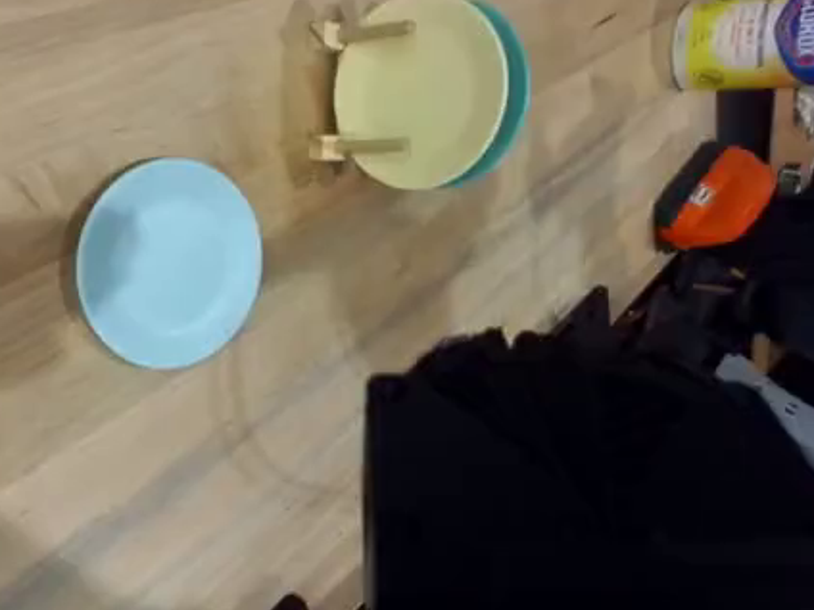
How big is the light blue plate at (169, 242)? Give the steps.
Actual span ≈ 11.3 cm
Edge pixels: (169, 160), (169, 367)
Span in pixels = 367 − 160 = 207 px
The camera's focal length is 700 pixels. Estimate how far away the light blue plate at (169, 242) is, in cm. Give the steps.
Distance from the camera = focal length × actual span / span in pixels = 700 × 11.3 / 207 = 38.2 cm
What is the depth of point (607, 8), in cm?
71.8
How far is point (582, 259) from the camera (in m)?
0.761
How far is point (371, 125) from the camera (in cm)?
43.5
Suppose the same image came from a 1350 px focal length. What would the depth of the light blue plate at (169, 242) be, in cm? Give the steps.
Distance from the camera = focal length × actual span / span in pixels = 1350 × 11.3 / 207 = 73.7 cm
